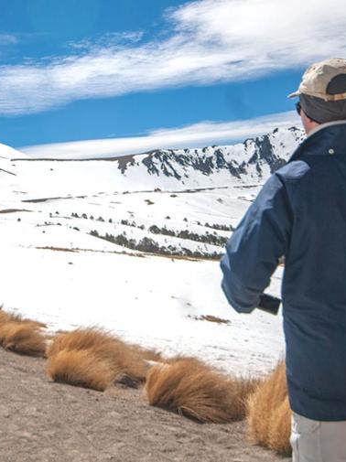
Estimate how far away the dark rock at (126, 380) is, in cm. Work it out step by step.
Edge pixels: (117, 377), (139, 386)
Real size ≈ 26.5 cm
Apparent size = √((139 − 117)² + (386 − 377)²) = 24 px
Focal length ≈ 590 px
Depth = focal length × real size ÷ apparent size = 590 × 26.5 ÷ 24 = 651.5 cm
